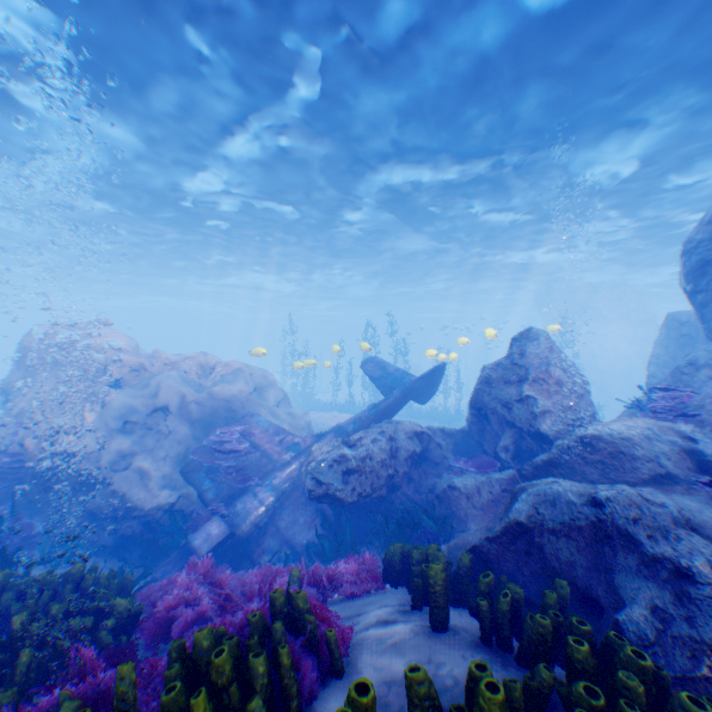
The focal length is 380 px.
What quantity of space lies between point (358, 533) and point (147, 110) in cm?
1527

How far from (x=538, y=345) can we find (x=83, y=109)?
1671 centimetres

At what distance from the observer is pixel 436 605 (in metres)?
3.83

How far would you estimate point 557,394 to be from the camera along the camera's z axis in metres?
8.40

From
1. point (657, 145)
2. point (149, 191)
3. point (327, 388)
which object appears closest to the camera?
point (657, 145)

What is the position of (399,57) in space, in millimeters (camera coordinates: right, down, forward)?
(1228, -8328, 10575)

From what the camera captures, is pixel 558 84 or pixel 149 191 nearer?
pixel 558 84

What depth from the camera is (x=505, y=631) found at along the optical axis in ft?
11.5

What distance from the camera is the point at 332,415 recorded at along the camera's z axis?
76.9 feet

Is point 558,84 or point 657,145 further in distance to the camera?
point 657,145

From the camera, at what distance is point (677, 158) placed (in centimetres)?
1503

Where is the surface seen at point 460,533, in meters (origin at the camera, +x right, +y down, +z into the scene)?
(2.06, 3.48, 7.48)

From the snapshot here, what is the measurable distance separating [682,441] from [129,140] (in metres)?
19.6

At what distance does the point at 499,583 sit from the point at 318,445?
18.2ft

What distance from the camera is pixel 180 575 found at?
534 cm

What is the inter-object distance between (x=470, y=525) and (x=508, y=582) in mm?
3526

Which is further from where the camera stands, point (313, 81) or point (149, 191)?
point (149, 191)

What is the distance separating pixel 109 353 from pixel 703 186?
26.6 meters

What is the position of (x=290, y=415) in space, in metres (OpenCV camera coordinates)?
(-2.34, 2.13, 13.89)

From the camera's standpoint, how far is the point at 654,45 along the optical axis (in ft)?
32.2

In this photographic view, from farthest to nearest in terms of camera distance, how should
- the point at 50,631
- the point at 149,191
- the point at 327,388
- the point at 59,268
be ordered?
the point at 327,388 → the point at 59,268 → the point at 149,191 → the point at 50,631

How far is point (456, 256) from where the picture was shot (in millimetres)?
29876

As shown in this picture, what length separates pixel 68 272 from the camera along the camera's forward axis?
133 ft
